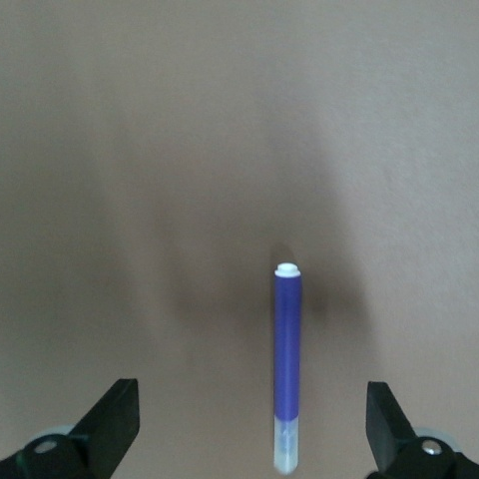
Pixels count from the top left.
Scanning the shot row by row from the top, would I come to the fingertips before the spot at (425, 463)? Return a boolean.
True
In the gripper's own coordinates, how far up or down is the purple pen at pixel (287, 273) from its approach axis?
Up: 39 mm
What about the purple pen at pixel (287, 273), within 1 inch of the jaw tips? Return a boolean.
False
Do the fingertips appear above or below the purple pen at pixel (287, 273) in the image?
Below
